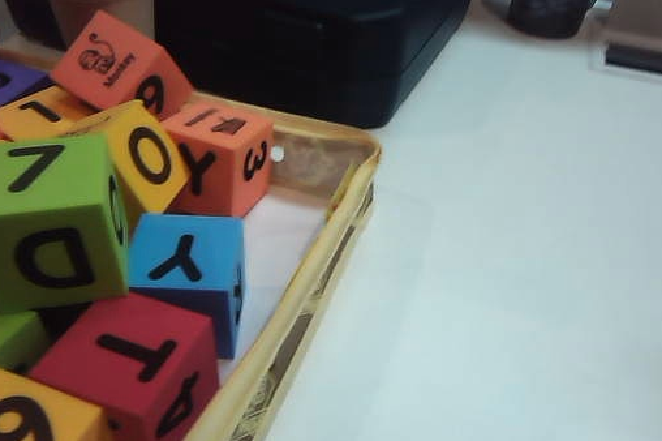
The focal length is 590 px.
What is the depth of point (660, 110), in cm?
50.1
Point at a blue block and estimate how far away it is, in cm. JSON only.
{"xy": [184, 257], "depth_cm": 27.3}
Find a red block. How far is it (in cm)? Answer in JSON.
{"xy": [136, 358], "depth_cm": 23.1}
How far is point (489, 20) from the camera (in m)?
0.62
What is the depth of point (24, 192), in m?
0.22
